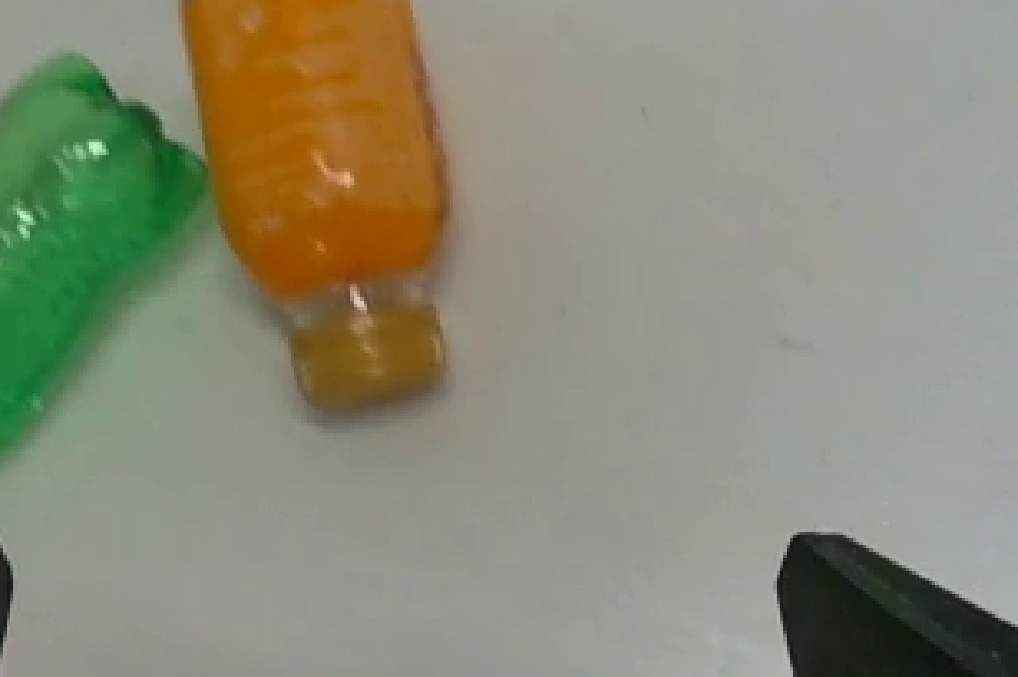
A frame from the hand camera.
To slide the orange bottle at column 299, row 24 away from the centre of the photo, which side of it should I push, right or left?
Right

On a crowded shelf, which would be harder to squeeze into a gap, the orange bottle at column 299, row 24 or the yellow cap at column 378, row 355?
The orange bottle

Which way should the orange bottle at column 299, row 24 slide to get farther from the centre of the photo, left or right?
Left

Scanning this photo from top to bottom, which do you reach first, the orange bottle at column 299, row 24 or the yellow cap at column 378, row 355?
The orange bottle

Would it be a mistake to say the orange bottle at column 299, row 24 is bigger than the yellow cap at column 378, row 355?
No

